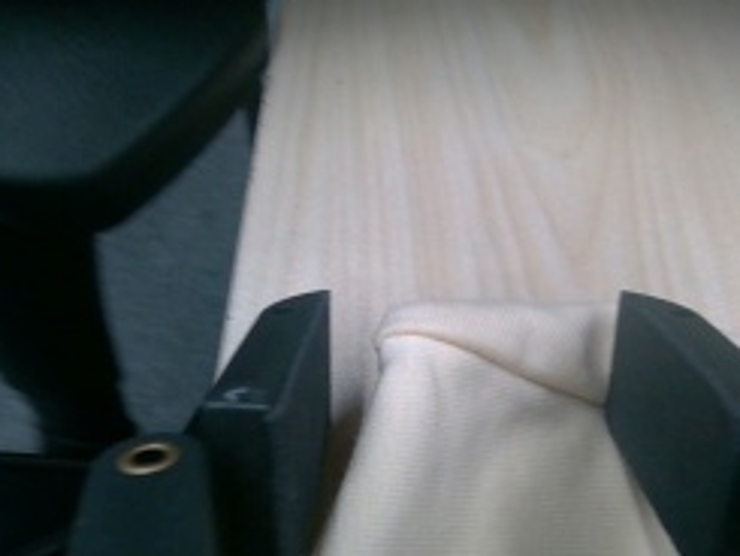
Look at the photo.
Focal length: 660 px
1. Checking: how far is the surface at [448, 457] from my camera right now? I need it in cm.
It's 8.8 centimeters away.
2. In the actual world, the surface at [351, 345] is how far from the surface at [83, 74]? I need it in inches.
roughly 3.3 inches
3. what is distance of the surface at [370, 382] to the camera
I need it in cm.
Roughly 9.8 centimeters from the viewpoint.
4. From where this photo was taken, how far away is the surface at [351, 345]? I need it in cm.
I'd estimate 11.6 centimeters.
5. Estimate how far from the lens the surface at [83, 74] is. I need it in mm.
About 144 millimeters from the camera.
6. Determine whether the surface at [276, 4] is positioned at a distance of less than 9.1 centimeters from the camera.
No
